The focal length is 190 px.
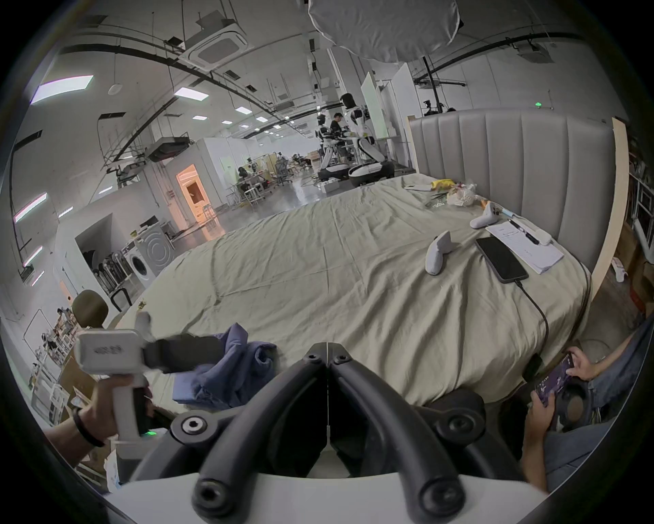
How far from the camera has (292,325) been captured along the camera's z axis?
38.1cm

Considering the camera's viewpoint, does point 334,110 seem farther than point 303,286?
Yes

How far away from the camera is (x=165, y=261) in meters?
2.216

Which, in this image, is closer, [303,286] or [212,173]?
[303,286]

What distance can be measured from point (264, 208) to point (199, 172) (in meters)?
4.191

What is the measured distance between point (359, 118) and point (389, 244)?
2.644 metres

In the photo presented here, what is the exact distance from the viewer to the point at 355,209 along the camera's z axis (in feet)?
2.700

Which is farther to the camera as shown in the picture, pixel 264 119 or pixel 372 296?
pixel 264 119

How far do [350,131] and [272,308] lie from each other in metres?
2.986

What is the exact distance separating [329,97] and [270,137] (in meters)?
2.751

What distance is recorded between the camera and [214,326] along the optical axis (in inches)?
17.25

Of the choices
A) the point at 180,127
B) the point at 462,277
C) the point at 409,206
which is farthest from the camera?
the point at 180,127

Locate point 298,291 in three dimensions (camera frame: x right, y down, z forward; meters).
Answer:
(-0.070, 0.071, 0.470)

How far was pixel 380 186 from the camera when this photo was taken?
3.410ft

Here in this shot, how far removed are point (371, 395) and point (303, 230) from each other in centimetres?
76.8

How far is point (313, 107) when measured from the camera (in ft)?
19.511

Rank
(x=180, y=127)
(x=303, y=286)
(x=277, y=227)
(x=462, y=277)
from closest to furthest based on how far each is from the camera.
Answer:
(x=462, y=277) < (x=303, y=286) < (x=277, y=227) < (x=180, y=127)

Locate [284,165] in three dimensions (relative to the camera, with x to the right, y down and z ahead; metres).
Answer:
(-1.516, -3.392, 6.190)

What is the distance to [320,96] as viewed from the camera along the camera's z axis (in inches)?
215.56

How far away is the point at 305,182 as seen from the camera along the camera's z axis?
536.3cm

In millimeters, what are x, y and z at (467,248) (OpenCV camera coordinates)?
(352, -34, 402)

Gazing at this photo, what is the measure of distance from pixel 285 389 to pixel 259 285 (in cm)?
50.9

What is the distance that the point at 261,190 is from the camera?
583.0cm
